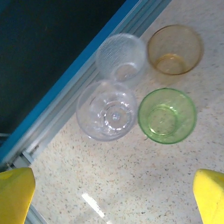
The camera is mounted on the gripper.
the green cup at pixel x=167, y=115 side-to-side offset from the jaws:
Right by 9.2 centimeters.
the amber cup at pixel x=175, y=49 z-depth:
32.2 centimeters.
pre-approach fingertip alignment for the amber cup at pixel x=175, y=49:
Right by 11.0 centimeters / up by 2.5 centimeters.
